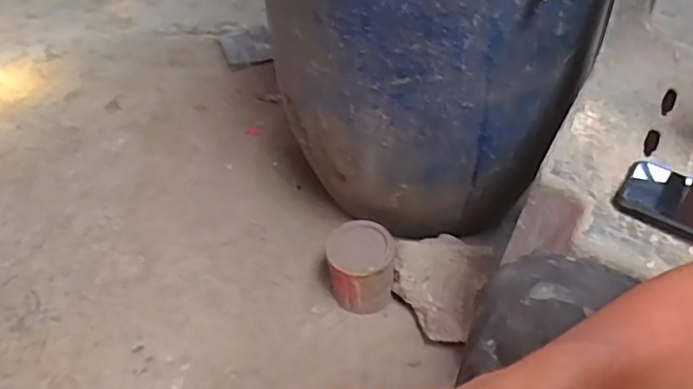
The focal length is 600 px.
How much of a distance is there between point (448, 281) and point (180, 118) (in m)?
0.72

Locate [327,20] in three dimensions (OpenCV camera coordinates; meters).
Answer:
(-0.022, -0.202, 0.694)

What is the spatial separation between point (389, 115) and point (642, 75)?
0.29 m

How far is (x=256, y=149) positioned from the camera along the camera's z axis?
1189 mm

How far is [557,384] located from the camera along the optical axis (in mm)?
258

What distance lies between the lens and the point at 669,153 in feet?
1.99

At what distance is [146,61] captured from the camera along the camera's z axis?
4.518 feet

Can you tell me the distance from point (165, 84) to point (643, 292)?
119.8 centimetres

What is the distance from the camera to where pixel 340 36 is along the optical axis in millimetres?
700

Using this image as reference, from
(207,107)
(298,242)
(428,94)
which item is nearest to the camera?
(428,94)

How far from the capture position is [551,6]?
0.65 metres

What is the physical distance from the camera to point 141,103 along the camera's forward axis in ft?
4.33

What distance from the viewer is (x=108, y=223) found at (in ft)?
3.55

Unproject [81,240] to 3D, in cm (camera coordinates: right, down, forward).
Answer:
(-47.3, 8.2, 106.4)

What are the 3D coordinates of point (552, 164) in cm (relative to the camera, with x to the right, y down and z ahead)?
(19.7, -2.9, 57.2)

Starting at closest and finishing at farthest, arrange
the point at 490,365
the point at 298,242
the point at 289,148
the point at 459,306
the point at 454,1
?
1. the point at 490,365
2. the point at 454,1
3. the point at 459,306
4. the point at 298,242
5. the point at 289,148

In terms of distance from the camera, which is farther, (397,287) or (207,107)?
(207,107)

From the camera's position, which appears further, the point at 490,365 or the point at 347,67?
the point at 347,67

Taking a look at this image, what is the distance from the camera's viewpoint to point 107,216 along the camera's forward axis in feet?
3.58

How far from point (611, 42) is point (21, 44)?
138.5 cm

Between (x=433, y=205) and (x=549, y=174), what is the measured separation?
324mm

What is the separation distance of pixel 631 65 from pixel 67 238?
0.94m

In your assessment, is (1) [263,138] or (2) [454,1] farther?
(1) [263,138]
